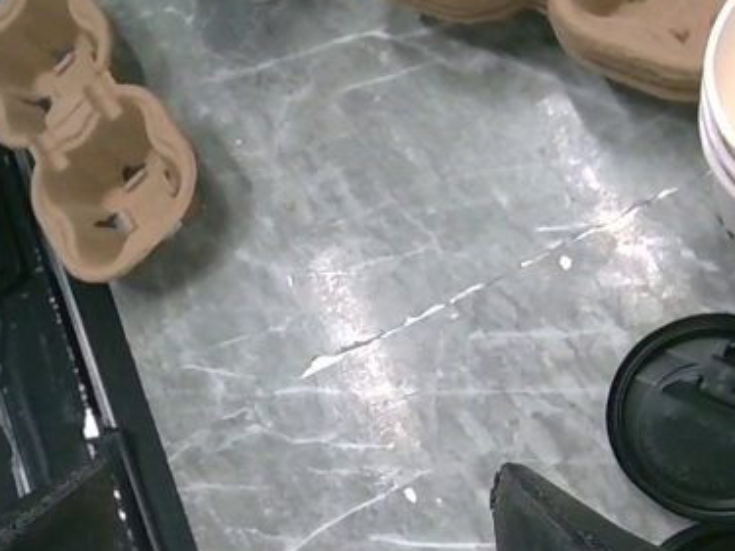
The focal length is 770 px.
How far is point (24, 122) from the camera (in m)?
0.498
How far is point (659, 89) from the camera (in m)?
0.332
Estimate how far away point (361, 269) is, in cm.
42.8
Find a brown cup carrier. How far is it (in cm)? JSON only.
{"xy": [114, 161], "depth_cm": 48.2}
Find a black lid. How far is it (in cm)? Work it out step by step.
Position in the image: (720, 416)
Endpoints: (722, 314), (722, 518)
Apparent span = 518 - 314 = 204 px
Actual span ≈ 9.1 cm
Depth = focal length * actual span / apparent span = 770 * 9.1 / 204 = 34.3 cm
